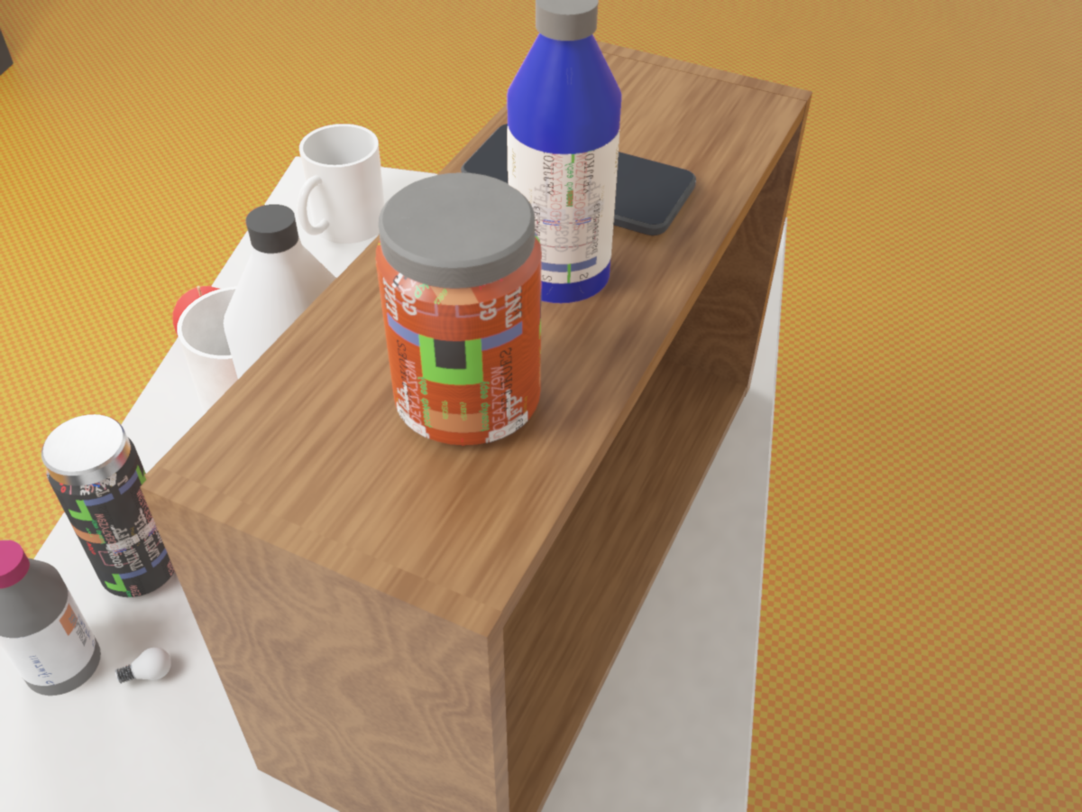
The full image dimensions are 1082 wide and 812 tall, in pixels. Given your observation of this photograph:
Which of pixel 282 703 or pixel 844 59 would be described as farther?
pixel 844 59

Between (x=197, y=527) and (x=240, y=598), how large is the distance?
5.4 cm

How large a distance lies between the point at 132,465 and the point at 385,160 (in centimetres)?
169.6

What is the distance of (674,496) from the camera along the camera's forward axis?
882 millimetres

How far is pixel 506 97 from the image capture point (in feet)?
8.292

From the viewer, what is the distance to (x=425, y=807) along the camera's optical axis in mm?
630

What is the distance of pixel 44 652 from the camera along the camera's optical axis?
731 millimetres

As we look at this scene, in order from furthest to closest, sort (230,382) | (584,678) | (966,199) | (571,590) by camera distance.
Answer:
(966,199), (230,382), (571,590), (584,678)

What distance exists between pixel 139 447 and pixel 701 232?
0.552 metres

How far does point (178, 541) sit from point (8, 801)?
0.321m

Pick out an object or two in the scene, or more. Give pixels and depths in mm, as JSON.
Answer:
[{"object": "jar", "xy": [107, 503], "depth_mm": 743}, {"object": "bottle", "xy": [567, 148], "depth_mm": 533}]

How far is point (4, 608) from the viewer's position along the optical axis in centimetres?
69.8

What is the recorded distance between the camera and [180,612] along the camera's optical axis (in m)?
0.818

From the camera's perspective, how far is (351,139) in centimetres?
113.5

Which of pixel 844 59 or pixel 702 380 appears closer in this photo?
pixel 702 380

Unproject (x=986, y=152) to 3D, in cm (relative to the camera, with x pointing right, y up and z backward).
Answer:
(100.0, 56.7, -237.7)

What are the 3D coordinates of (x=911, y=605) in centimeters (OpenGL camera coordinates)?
(54.0, -29.2, -154.7)

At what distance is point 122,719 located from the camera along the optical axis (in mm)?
756
